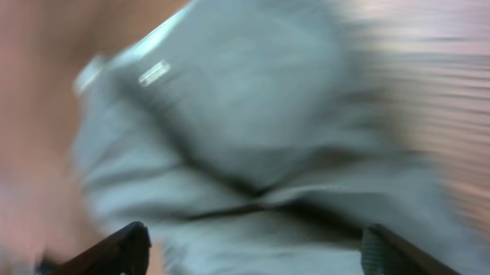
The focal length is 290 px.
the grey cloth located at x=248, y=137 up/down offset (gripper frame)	down 7 cm
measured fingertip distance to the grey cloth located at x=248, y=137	23 cm
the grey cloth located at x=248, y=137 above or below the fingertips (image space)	above
